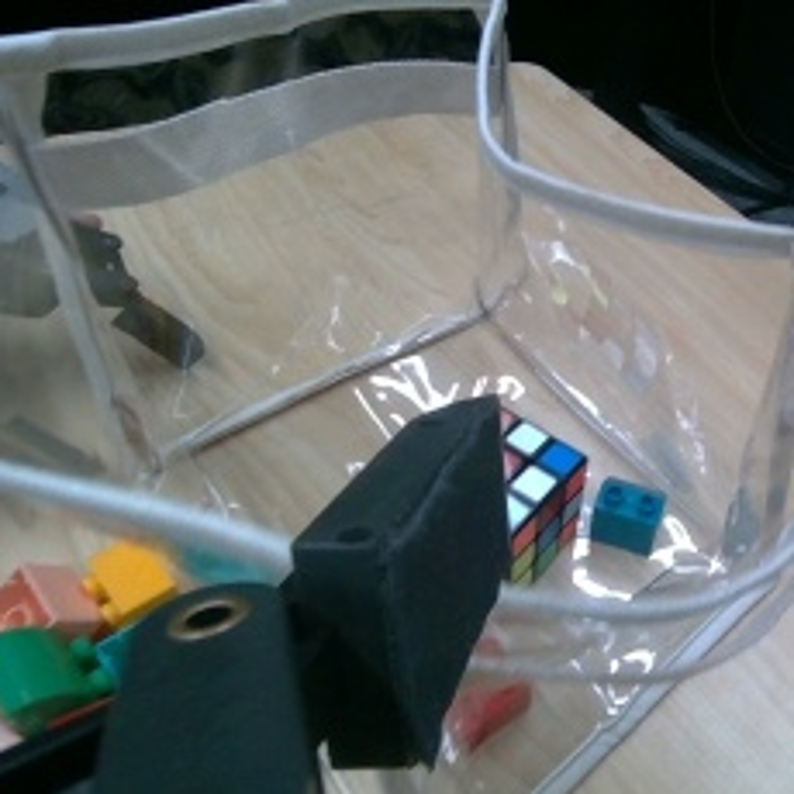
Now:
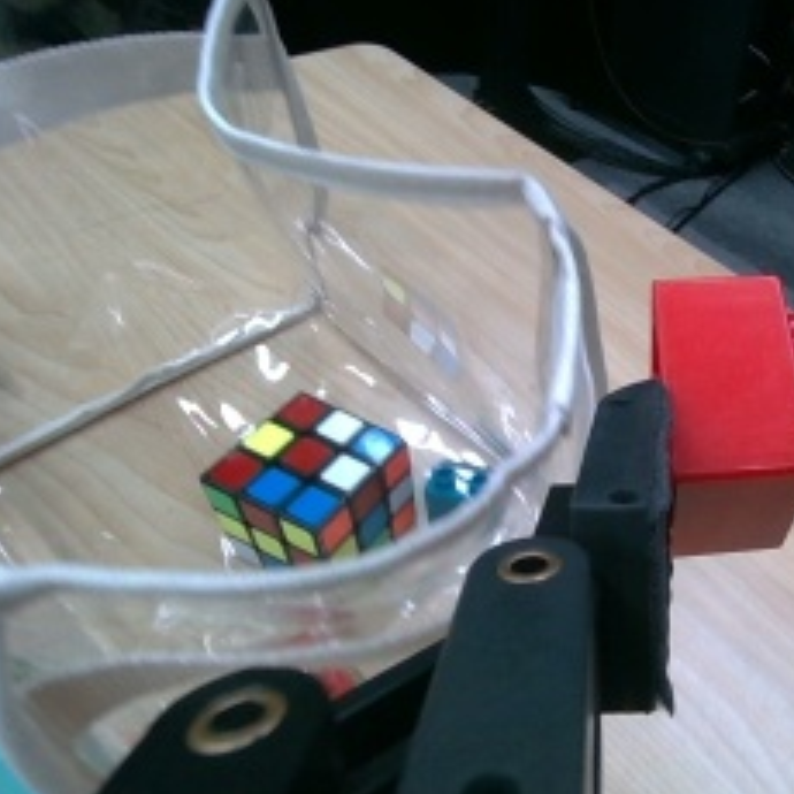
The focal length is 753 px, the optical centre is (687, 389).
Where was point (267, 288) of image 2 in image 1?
[437, 293]
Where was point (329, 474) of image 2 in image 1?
[520, 484]
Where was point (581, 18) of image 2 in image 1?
[698, 43]
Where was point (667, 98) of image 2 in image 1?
[775, 125]
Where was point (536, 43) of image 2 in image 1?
[651, 63]
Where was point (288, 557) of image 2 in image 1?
hidden
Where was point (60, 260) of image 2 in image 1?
[259, 252]
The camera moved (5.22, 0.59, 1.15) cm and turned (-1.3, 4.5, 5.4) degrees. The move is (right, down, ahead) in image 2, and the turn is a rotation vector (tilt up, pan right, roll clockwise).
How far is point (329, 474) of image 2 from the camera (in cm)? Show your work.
Match in image 1: (520, 484)
Lens distortion: small
With the camera's turn undone = (520, 484) rotated by (1.3, -4.5, -5.4) degrees = (467, 487)
Parallax in x = 467 - 329 = 138 px
Pixels from centre = 467 - 687 = -220 px
Depth = (focal length * move right - pixels from centre * move ahead) / parallax = (753 * 5.22 - (-220) * 1.15) / 138 = (3930.66 - (-253)) / 138 = 4183.66 / 138 = 30.3 cm
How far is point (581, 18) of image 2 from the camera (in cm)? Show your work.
Match in image 1: (698, 43)
Lens distortion: small
With the camera's turn undone = (698, 43) rotated by (1.3, -4.5, -5.4) degrees = (605, 24)
Parallax in x = 605 - 581 = 24 px
Pixels from centre = 605 - 687 = -82 px
Depth = (focal length * move right - pixels from centre * move ahead) / parallax = (753 * 5.22 - (-82) * 1.15) / 24 = (3930.66 - (-94.3)) / 24 = 4024.96 / 24 = 167.7 cm
